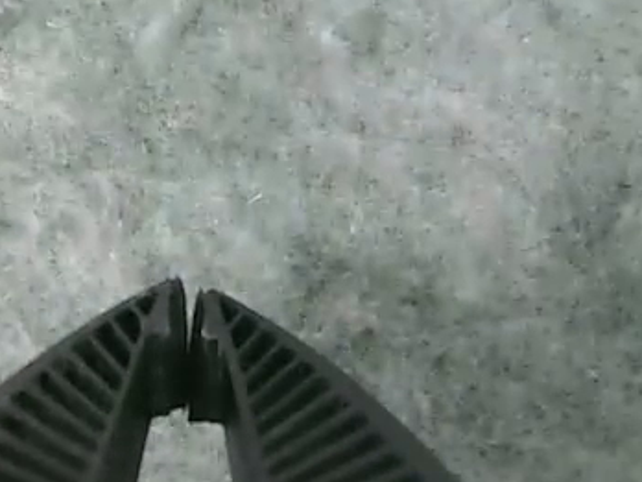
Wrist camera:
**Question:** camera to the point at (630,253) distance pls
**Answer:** 15.9cm or so.

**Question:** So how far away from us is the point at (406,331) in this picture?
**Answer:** Roughly 15.6cm.

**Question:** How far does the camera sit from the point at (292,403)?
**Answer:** The point at (292,403) sits about 10.4cm away.

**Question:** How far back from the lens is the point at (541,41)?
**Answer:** Looks like 16.8cm.

